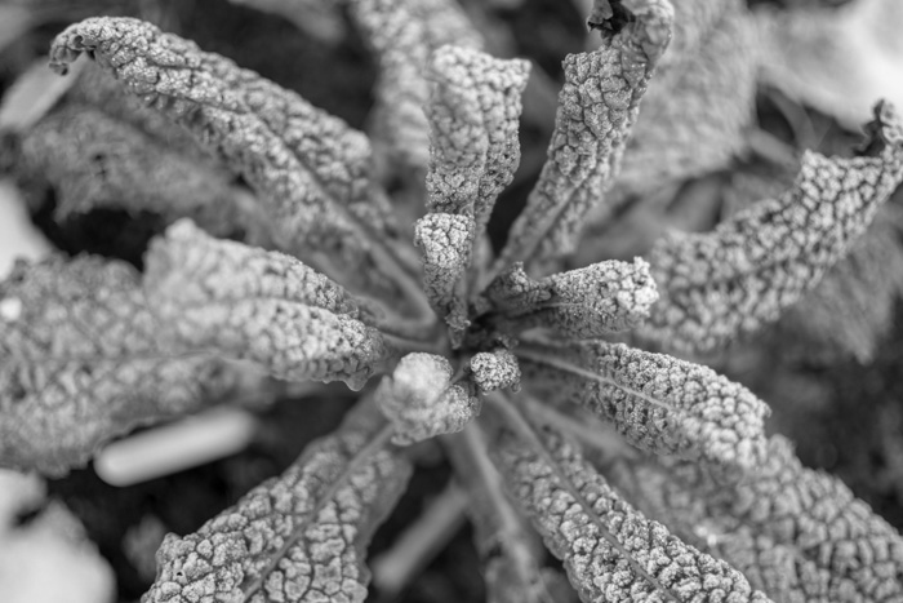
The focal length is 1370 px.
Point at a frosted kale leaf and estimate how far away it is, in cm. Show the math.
Position in the image: (257, 140)
Edge pixels: (92, 18), (396, 261)
Size in the image = sqrt((396 - 92)**2 + (261 - 18)**2) = 389 px
Physical size ~ 16.0 cm
Distance = focal length * physical size / size in the image = 1370 * 16.0 / 389 = 56.3 cm
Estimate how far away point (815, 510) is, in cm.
57.9
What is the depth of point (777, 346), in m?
0.722
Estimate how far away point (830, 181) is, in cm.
55.9
